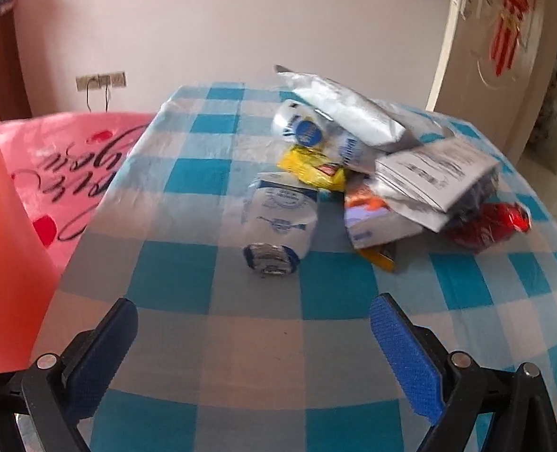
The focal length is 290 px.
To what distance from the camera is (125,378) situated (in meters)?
0.13

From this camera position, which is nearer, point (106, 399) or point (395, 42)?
point (106, 399)

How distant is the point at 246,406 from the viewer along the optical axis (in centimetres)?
13.1

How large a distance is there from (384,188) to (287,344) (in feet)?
0.36

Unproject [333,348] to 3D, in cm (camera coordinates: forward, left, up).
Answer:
(16.1, -3.4, -7.3)

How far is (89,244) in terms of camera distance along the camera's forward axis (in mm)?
188

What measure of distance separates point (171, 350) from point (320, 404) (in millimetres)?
89

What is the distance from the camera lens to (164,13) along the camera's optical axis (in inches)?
41.64

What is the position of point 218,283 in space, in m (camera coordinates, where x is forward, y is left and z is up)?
(0.184, 0.038, -0.038)

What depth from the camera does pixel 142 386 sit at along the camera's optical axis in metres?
0.13

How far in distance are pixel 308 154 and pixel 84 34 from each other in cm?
166.2

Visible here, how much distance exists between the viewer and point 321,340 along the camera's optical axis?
16.4 centimetres

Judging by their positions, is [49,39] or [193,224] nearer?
[193,224]

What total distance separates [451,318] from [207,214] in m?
0.21

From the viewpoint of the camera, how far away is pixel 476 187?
0.17 m

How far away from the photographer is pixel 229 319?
16.7 centimetres

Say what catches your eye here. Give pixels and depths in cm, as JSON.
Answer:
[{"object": "checked counter", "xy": [258, 382], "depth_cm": 14.2}, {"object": "white-and-blue pouch", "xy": [279, 224], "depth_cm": 20.1}, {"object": "pink bed", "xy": [68, 155], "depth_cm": 44.4}]
